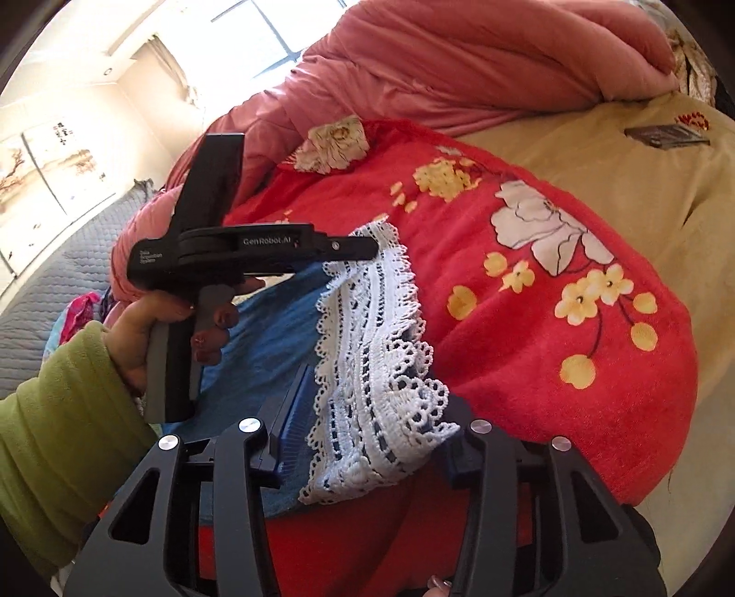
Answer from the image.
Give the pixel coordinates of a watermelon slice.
I don't see any watermelon slice in this image.
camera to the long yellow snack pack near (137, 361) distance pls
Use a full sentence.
This image doesn't seem to have a long yellow snack pack in it.
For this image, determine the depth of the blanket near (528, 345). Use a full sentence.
The distance from the camera to the blanket near (528, 345) comes out to 11 cm.
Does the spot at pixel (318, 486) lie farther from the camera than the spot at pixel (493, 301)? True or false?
False
